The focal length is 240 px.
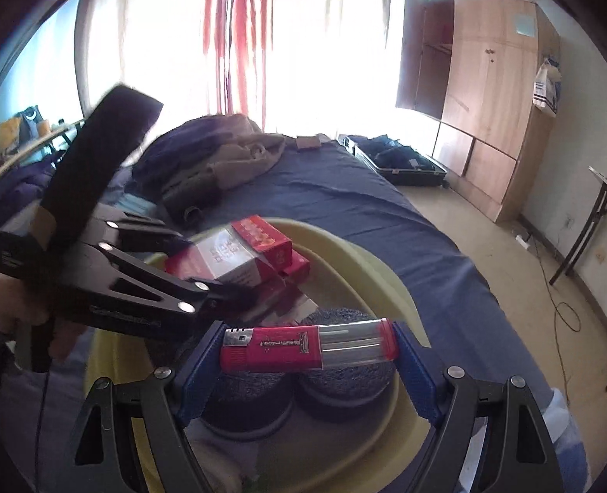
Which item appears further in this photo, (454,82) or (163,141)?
(454,82)

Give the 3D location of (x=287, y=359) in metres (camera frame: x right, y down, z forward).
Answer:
(-0.007, 0.048, 0.095)

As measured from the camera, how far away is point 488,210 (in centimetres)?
128.3

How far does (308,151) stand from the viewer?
1.754ft

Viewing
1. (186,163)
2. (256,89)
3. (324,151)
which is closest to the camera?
(186,163)

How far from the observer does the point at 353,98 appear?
160.0 centimetres

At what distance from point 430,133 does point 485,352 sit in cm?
194.0

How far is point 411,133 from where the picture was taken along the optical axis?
1792mm

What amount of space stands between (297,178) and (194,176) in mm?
185

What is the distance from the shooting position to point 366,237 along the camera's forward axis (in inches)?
12.00

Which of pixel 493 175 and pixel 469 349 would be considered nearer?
pixel 469 349

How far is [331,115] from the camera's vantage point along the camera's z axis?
5.495 ft

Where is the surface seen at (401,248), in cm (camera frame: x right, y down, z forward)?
(12.3, 0.1, 28.7)

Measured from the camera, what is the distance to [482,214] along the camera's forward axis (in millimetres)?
1339

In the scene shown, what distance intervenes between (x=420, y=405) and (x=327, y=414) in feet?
0.29

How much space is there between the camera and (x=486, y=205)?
1297 mm

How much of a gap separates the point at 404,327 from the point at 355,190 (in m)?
0.33

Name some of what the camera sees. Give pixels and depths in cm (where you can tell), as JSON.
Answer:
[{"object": "red lighter", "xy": [310, 350], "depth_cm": 9.7}, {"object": "basin", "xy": [383, 266]}, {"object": "wardrobe", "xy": [492, 111], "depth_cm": 100.1}]
